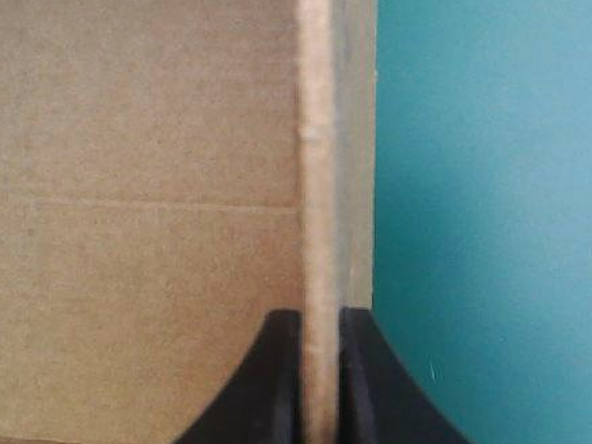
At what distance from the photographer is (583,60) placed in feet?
1.068

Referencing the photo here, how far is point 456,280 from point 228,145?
0.627ft

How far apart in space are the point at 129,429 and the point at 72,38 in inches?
4.34

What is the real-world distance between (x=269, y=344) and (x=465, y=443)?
0.035m

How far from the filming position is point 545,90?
0.329 meters

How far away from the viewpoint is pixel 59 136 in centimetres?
17.8

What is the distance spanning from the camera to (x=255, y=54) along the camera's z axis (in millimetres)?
166

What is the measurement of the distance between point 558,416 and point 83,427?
0.213 metres

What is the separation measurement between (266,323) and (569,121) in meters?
0.261

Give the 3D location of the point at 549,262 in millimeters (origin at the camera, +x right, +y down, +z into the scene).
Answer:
(120, 19, 319)

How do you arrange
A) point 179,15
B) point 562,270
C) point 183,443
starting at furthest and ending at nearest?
point 562,270 > point 179,15 > point 183,443

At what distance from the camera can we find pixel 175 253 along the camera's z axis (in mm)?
182

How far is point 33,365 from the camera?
0.196 metres

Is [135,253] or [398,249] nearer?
[135,253]

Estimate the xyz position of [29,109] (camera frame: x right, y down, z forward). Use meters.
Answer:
(-0.070, -0.030, 0.178)

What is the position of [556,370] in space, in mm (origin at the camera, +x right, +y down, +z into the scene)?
(120, 68, 312)

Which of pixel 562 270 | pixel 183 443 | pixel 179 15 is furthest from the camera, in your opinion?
pixel 562 270

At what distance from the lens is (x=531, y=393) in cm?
31.4

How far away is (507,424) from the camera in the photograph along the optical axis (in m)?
0.316

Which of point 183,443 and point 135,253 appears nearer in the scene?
point 183,443

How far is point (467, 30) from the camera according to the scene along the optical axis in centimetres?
34.5

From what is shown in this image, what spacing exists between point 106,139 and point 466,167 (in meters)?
0.210

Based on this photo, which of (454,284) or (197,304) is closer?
(197,304)
